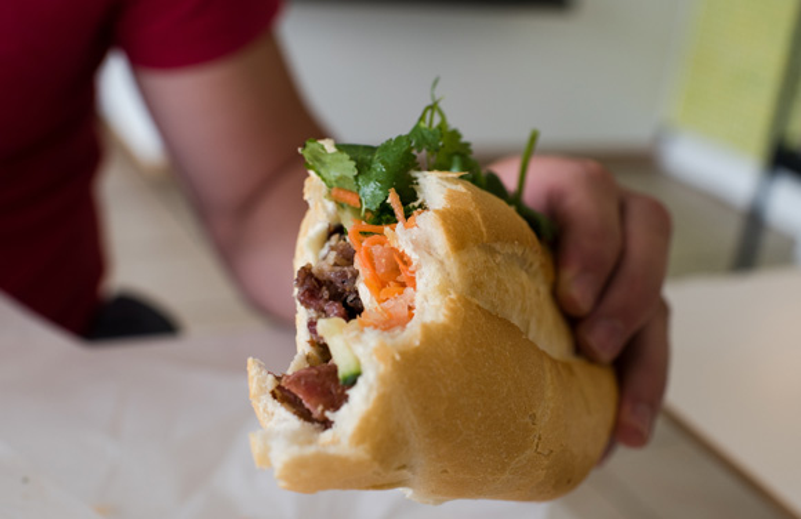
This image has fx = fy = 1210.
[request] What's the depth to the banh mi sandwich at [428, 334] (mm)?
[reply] Approximately 319 millimetres.
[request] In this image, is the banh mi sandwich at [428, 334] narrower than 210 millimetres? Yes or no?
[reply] Yes.
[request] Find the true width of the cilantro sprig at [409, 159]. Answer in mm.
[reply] Approximately 38 millimetres.
